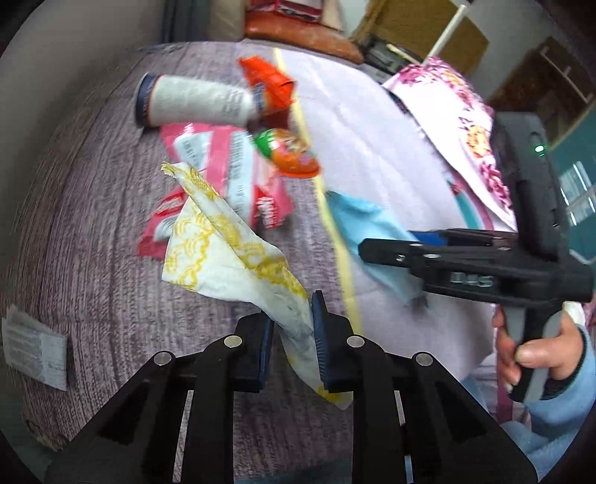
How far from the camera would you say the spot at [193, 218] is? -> The depth is 0.106 meters.
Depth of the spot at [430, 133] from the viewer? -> The depth is 0.574 meters.
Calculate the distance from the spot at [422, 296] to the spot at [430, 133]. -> Best guess: 0.637 meters.
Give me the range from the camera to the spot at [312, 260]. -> Around 0.177 meters.
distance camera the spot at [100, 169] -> Approximately 0.149 meters.
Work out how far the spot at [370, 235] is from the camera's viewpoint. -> That's 0.178 meters.
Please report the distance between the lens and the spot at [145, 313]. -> Its depth is about 0.123 meters.
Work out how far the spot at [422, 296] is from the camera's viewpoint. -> Approximately 0.196 meters.
